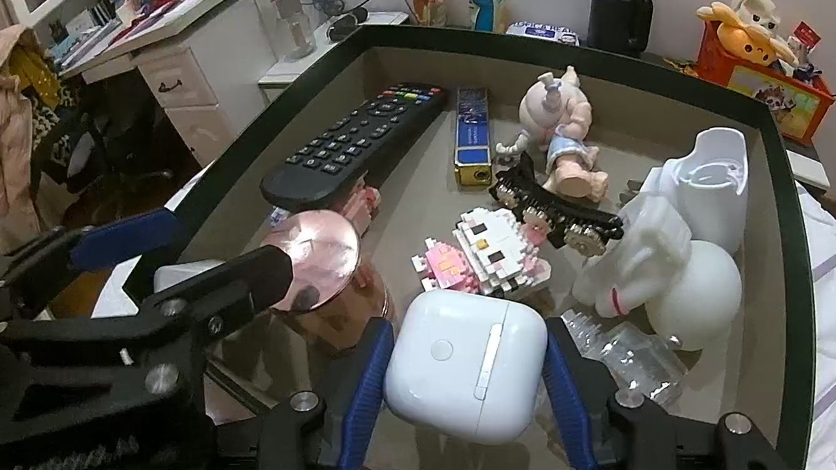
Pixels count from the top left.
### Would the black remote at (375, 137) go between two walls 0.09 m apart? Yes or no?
yes

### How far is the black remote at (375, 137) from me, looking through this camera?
0.199 m

